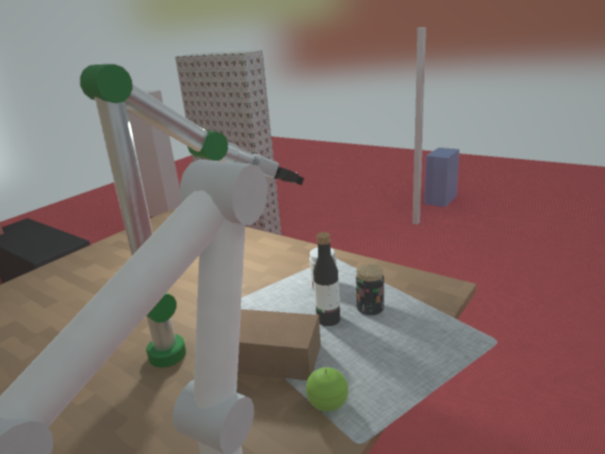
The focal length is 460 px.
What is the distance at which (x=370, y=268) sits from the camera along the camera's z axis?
113.8 centimetres

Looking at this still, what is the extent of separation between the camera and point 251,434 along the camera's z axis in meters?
0.843

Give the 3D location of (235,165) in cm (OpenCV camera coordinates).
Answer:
(-8.5, -7.7, 58.4)

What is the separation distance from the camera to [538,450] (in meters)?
1.789

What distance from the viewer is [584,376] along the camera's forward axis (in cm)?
211.9

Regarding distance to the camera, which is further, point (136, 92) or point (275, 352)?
point (275, 352)

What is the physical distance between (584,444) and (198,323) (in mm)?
1836

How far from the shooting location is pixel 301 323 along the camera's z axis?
1.000 meters

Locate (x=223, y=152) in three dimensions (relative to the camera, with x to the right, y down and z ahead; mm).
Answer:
(-182, -170, 1053)

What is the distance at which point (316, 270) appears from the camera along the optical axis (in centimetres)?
107.6

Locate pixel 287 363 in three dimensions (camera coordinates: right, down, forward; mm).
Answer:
(-31, 281, 950)

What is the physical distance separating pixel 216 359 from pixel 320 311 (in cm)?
51.6

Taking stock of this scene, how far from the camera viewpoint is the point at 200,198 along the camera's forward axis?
22.75 inches

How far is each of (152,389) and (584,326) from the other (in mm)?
2313

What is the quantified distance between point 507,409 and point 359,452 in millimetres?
1463

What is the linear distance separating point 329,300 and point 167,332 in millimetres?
375

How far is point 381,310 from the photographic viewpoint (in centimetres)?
114.9

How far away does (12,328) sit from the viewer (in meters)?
1.208

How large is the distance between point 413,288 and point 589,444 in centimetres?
117.7
